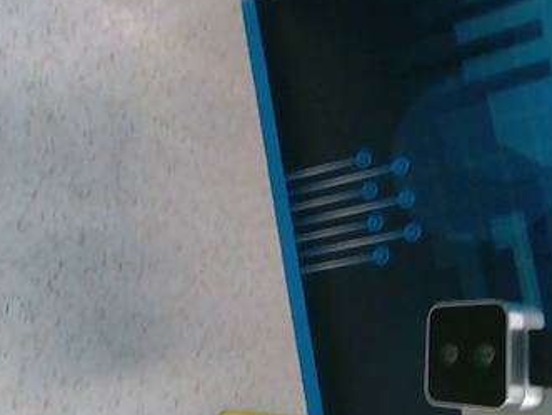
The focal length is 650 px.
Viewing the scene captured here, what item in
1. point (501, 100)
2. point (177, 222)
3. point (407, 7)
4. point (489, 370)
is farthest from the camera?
point (407, 7)

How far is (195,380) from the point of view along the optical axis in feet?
1.59

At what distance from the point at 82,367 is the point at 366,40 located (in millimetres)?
520

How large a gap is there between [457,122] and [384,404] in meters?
0.32

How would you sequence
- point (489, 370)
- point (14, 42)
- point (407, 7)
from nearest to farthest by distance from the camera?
point (489, 370) < point (14, 42) < point (407, 7)

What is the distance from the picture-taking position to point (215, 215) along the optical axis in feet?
1.88

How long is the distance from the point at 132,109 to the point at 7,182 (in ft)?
0.50

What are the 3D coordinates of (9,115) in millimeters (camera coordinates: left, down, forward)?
(152, -52, 372)

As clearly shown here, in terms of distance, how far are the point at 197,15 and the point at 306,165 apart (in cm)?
22.0

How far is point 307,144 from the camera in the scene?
772 millimetres

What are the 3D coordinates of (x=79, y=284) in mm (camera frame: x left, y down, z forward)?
(119, 47, 392)

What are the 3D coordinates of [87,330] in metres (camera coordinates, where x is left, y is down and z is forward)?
(0.114, 0.075, 0.390)

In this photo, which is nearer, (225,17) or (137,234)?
(137,234)

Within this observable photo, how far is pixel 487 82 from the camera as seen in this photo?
2.274ft

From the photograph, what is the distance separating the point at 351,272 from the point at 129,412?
0.38 meters

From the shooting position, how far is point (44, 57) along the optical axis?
41.4 centimetres

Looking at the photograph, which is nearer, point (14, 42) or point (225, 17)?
point (14, 42)

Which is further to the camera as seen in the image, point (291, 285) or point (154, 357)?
point (291, 285)

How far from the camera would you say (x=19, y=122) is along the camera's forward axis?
1.245 ft

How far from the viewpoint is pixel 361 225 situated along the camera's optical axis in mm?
732

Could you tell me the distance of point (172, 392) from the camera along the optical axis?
455mm

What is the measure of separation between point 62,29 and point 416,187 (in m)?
0.41

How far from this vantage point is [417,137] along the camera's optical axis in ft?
2.35
